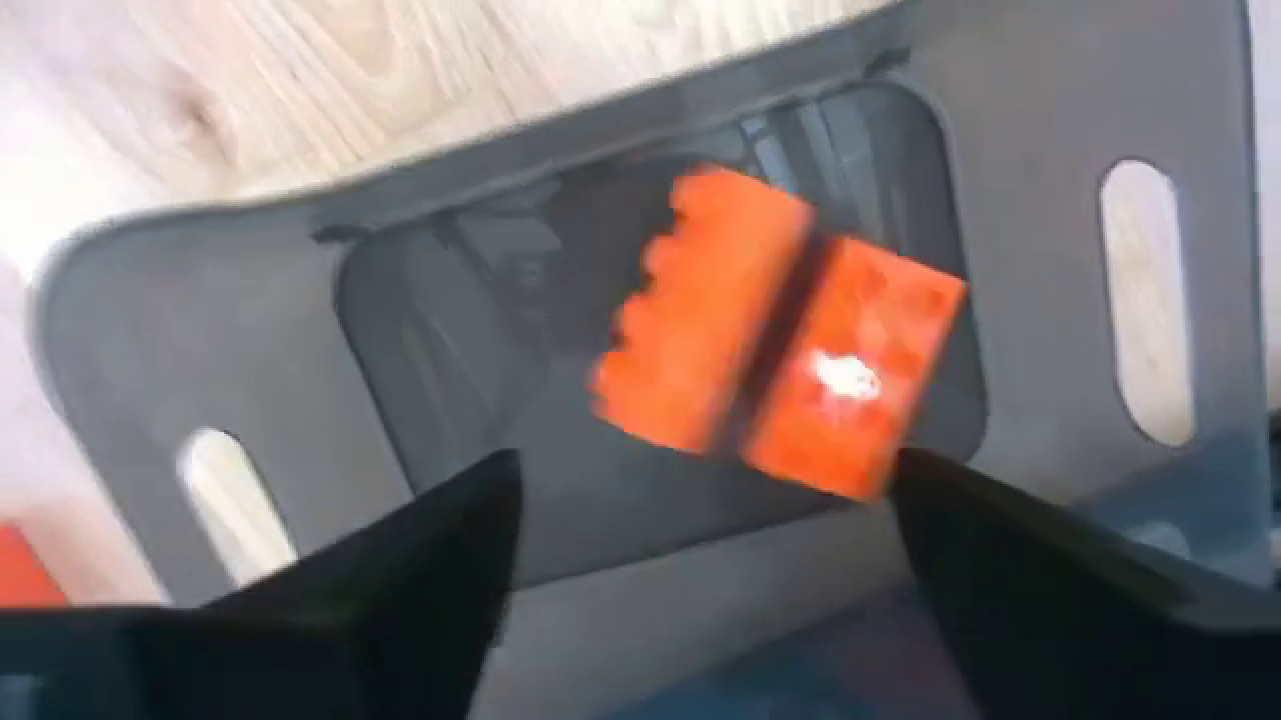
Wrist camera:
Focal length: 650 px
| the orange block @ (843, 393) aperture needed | 34 millimetres |
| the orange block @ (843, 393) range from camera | 156 millimetres |
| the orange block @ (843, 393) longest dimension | 58 millimetres |
